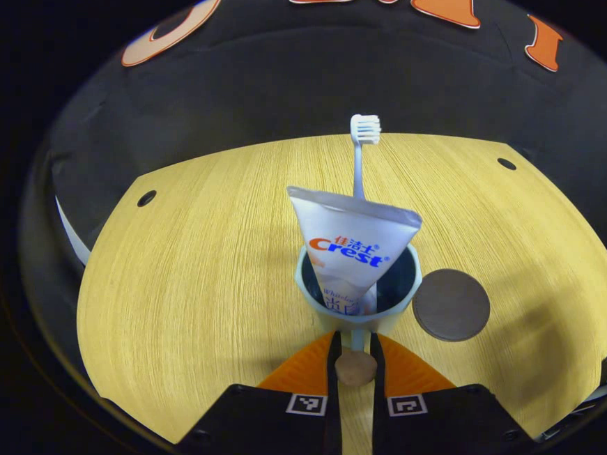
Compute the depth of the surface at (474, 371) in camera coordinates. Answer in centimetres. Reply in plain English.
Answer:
Relative to the camera, the surface at (474, 371) sits at a depth of 12.4cm.
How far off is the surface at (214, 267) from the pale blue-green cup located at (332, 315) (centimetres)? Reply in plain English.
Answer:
In the real scene, the pale blue-green cup located at (332, 315) and the surface at (214, 267) are separated by 20.4cm, point to point.
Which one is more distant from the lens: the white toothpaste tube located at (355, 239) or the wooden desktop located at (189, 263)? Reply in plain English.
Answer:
Between the white toothpaste tube located at (355, 239) and the wooden desktop located at (189, 263), the more distant from the lens is the wooden desktop.
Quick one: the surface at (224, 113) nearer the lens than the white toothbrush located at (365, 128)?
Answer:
no
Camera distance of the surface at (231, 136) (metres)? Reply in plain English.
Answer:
Seen from the camera, the surface at (231, 136) lies at a depth of 0.460m.
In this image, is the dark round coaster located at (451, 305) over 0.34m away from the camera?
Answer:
no
